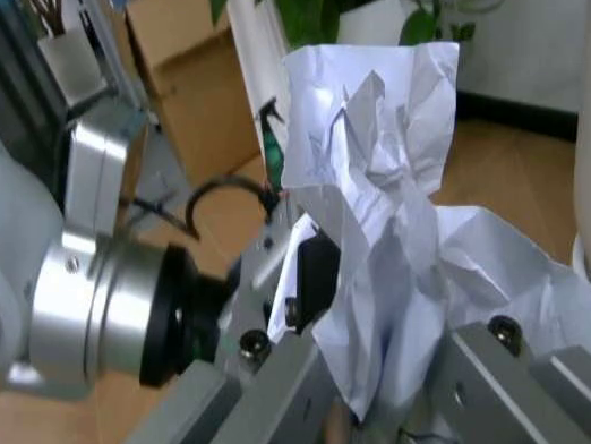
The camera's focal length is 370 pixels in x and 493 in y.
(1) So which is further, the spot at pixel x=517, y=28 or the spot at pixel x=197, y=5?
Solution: The spot at pixel x=197, y=5.
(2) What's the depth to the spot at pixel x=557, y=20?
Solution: 863 millimetres.
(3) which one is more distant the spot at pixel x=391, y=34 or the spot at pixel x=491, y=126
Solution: The spot at pixel x=491, y=126.
